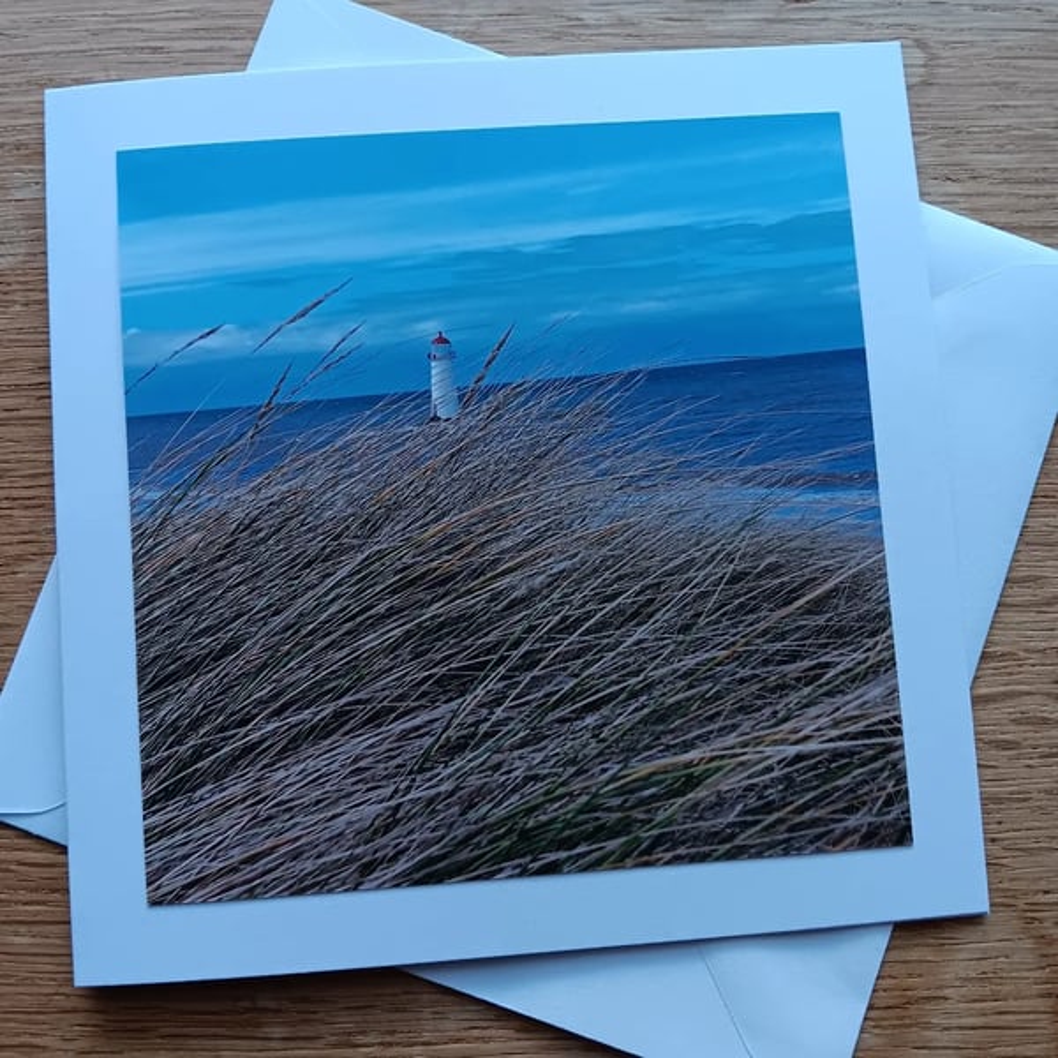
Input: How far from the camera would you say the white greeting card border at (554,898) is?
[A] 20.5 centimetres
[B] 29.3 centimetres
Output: B
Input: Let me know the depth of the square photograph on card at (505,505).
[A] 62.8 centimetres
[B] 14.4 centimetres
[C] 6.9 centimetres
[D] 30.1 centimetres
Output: D
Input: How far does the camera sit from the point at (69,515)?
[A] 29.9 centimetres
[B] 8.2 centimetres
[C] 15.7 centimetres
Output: A
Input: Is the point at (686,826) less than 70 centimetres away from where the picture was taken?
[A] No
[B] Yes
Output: B
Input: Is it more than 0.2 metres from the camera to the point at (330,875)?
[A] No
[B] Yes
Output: B
